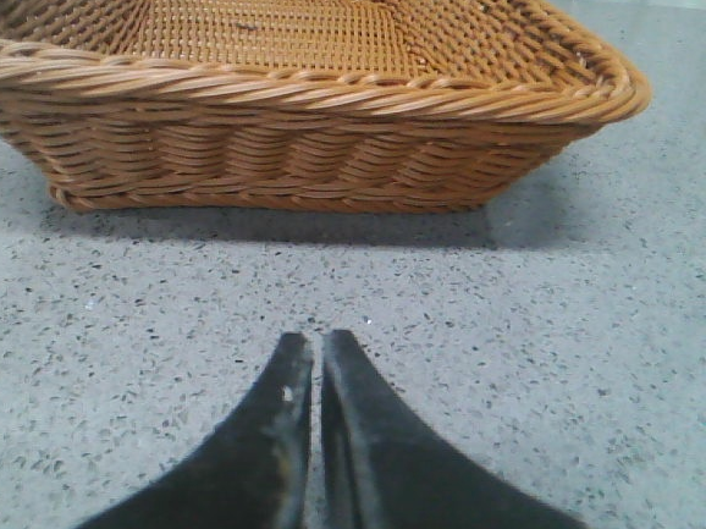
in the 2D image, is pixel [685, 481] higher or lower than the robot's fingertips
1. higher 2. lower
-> 2
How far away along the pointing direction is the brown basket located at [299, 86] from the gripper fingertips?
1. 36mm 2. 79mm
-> 2
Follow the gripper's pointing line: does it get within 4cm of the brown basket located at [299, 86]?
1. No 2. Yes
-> 1
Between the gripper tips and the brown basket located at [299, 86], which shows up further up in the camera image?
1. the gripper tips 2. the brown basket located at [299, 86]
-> 2
